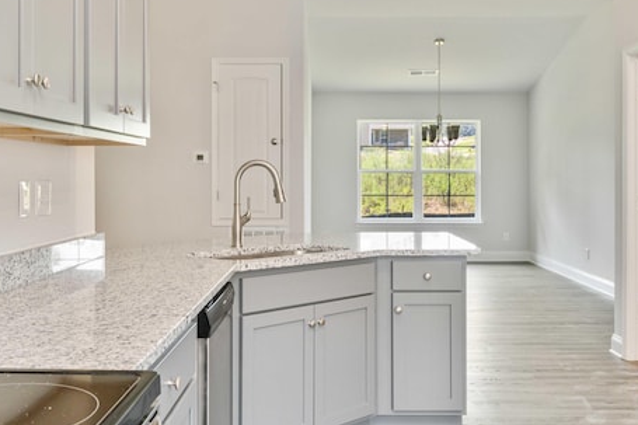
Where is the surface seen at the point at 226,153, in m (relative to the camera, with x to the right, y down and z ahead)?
(-0.77, -0.49, 4.77)

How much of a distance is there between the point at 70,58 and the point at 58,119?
19 cm

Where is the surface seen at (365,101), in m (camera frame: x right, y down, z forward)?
(0.72, -1.71, 8.83)

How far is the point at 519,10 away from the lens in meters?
5.72

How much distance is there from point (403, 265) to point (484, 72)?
5.99m

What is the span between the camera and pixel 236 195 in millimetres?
2631

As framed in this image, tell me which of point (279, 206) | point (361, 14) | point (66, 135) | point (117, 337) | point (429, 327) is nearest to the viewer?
point (117, 337)

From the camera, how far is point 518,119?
28.7ft

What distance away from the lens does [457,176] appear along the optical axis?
350 inches

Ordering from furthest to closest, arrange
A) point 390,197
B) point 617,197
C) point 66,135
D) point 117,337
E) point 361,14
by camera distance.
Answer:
point 390,197
point 361,14
point 617,197
point 66,135
point 117,337

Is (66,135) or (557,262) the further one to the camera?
(557,262)

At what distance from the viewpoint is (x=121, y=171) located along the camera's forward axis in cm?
481

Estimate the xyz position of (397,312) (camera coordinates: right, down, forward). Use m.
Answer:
(0.35, 0.45, 2.61)

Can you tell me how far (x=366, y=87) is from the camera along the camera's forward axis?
28.1 ft

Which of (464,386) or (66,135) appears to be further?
(464,386)

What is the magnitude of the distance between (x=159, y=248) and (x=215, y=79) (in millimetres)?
2452

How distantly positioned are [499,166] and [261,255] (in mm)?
6913

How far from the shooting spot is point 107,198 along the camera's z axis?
4822 millimetres

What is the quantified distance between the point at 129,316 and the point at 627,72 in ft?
12.0

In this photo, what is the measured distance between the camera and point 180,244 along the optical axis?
2834 millimetres

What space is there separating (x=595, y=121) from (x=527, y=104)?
2.44m

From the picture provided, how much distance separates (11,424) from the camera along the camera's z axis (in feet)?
2.60

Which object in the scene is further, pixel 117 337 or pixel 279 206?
pixel 279 206
